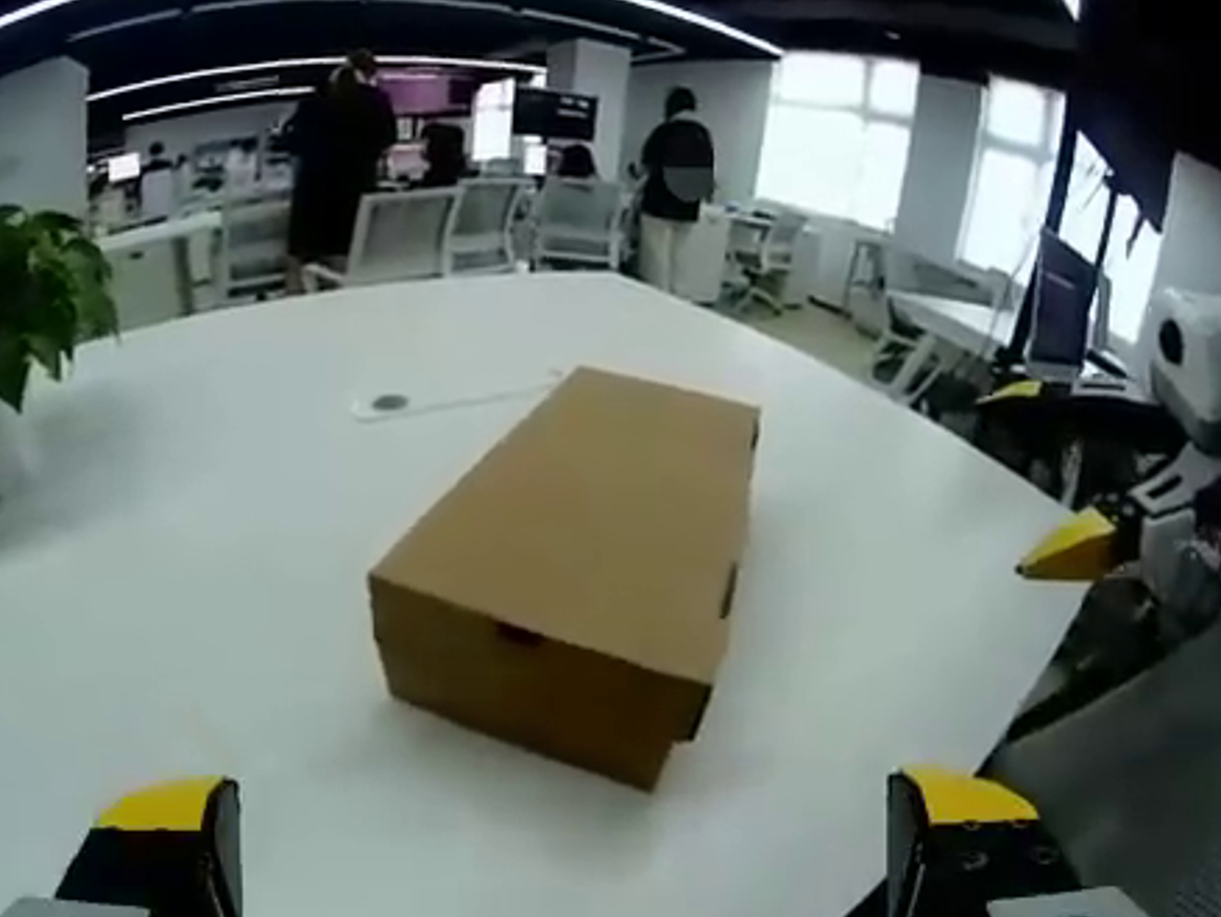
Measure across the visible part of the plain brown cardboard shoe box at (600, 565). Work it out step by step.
Physical span ≈ 15.4 cm
Opposite edges: (429, 508), (731, 609)
Apparent span = sqrt((731 - 429)^2 + (609 - 508)^2) = 318 px
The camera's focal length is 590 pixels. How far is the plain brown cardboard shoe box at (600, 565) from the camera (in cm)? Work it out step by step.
Depth = focal length * physical span / apparent span = 590 * 15.4 / 318 = 28.6 cm
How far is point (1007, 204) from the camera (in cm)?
324.3
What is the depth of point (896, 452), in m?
0.627
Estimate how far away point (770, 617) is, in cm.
38.2
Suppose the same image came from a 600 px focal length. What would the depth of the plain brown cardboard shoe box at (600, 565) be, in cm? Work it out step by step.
Depth = focal length * physical span / apparent span = 600 * 15.4 / 318 = 29.1 cm
